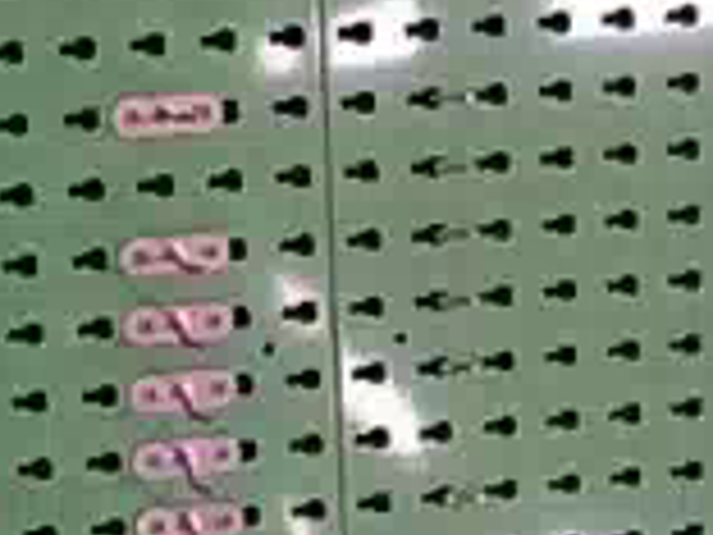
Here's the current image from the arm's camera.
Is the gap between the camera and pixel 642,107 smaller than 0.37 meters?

Nope.

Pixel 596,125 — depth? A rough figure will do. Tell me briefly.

0.92 meters or so.

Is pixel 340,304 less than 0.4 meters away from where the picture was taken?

Nope.

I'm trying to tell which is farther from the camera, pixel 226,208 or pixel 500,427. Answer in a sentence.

Pixel 500,427 is further away.

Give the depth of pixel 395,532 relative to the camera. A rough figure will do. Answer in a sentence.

The camera is 0.94 meters from pixel 395,532.

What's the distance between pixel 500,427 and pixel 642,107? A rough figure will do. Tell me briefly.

Straight line: 0.31 meters.

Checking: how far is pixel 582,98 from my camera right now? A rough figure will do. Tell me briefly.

About 0.91 meters from the camera.

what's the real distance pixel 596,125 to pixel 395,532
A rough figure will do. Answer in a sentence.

It comes to 0.40 meters.

